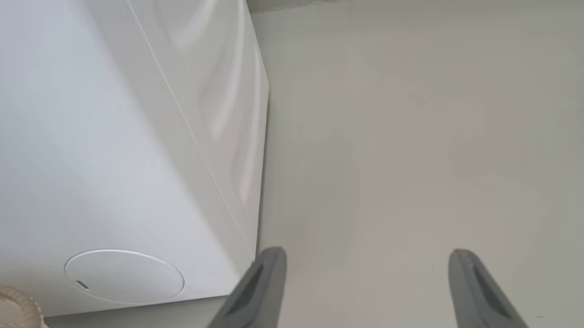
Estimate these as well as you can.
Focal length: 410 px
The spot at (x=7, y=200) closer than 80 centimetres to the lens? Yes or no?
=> yes
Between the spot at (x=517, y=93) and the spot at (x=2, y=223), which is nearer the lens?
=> the spot at (x=2, y=223)
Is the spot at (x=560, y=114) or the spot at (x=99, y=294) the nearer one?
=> the spot at (x=99, y=294)
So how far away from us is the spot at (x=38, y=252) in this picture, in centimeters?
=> 37.8 centimetres
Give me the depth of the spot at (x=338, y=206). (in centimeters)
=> 51.1 centimetres
